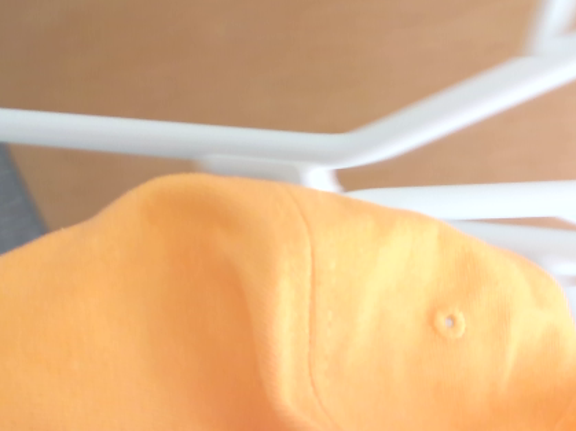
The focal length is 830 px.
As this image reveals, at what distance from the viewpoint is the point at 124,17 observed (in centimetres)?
152.1

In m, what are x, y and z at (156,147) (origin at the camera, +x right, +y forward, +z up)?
(-0.065, 0.411, 0.033)

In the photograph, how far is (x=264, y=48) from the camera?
146.2 cm

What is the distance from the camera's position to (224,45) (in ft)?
4.858

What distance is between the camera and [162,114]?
1551 millimetres

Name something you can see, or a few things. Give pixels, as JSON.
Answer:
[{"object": "cap", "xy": [277, 387]}]

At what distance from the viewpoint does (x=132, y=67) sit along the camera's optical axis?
5.063ft

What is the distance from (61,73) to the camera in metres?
1.601

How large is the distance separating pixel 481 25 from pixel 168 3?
548 mm

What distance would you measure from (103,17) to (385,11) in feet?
1.706

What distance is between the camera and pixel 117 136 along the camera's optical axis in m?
0.414

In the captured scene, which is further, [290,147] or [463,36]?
[463,36]

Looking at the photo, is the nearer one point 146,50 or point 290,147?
point 290,147

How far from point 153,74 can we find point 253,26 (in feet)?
0.703

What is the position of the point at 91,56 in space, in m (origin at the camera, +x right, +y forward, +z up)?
(-0.364, 1.565, 0.295)

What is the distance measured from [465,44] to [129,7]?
1.971 feet

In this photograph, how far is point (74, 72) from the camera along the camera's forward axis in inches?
62.52
